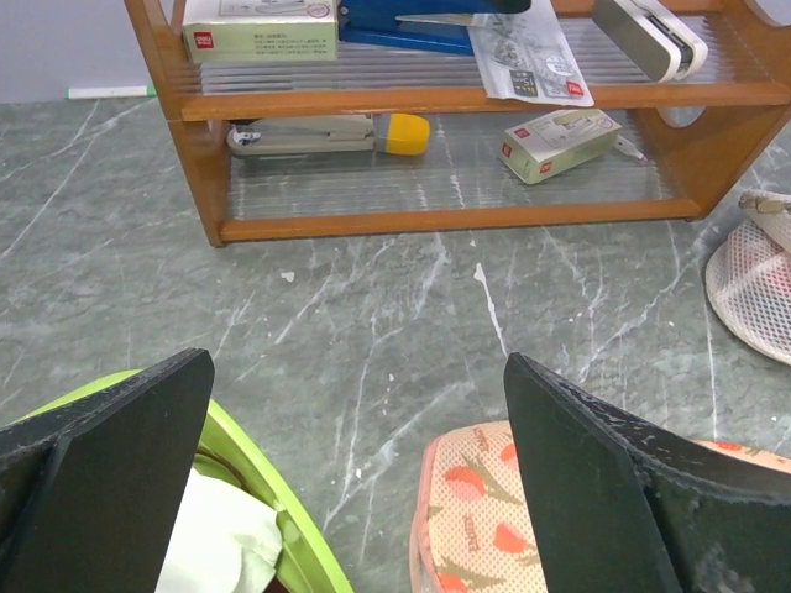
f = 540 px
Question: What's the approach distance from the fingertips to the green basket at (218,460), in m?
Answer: Looks like 0.068 m.

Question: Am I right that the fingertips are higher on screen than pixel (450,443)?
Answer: Yes.

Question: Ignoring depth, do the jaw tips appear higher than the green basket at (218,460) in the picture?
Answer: Yes.

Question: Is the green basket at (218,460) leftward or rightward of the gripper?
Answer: From what I can see, left.

